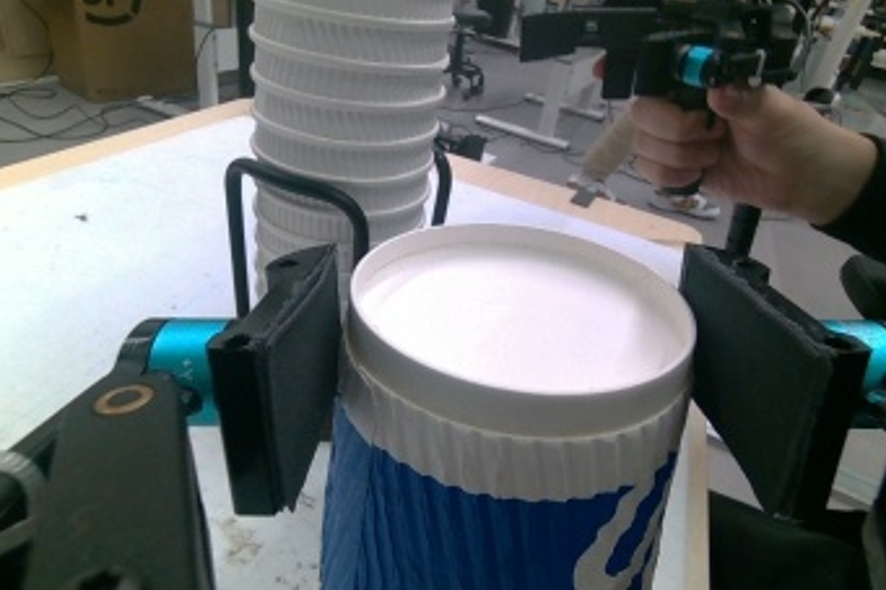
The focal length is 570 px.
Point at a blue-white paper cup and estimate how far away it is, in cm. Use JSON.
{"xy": [513, 422], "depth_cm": 7.4}
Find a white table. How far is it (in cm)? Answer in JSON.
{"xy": [27, 279], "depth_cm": 33.8}
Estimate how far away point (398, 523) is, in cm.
8.4
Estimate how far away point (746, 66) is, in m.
0.236
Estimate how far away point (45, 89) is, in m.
2.310
